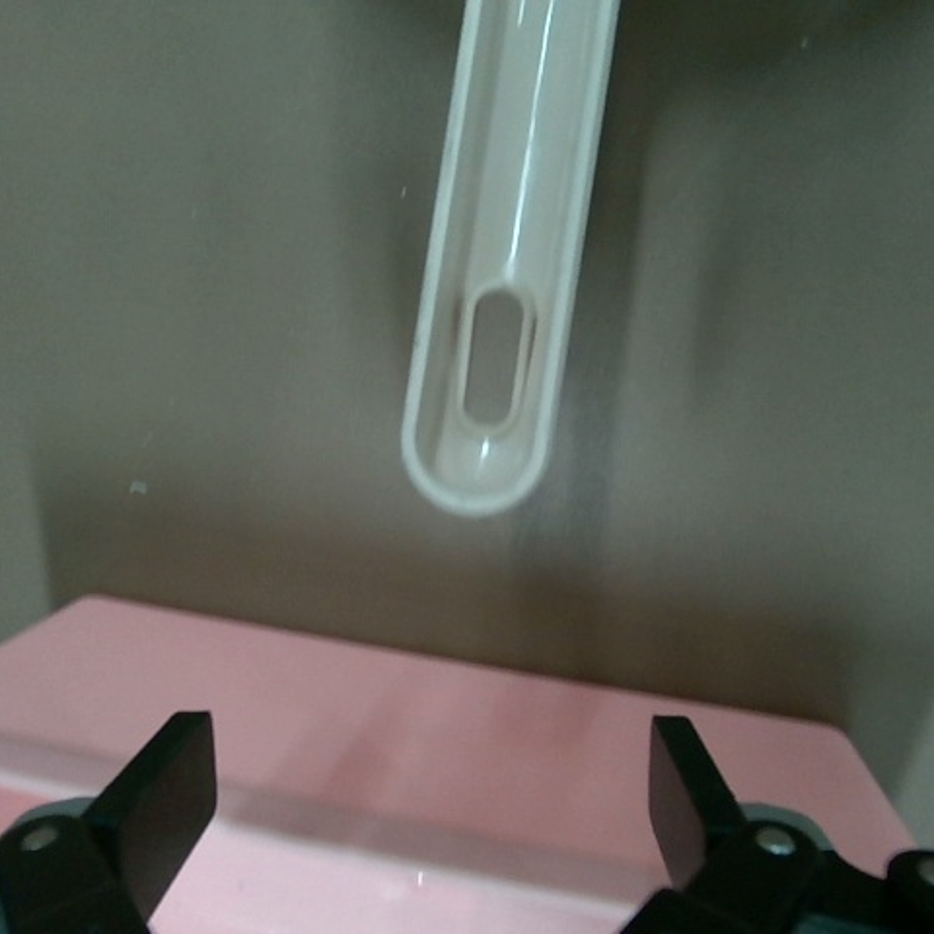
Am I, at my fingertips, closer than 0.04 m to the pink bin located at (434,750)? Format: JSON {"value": false}
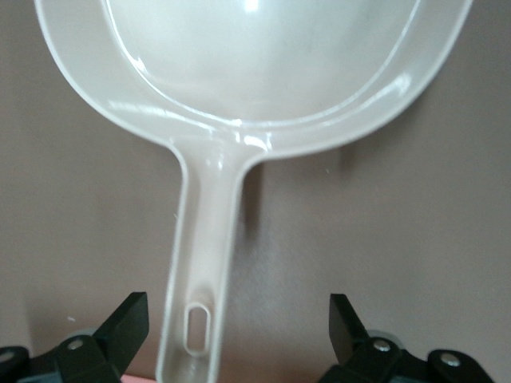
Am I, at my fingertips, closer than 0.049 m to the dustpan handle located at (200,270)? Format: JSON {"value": true}
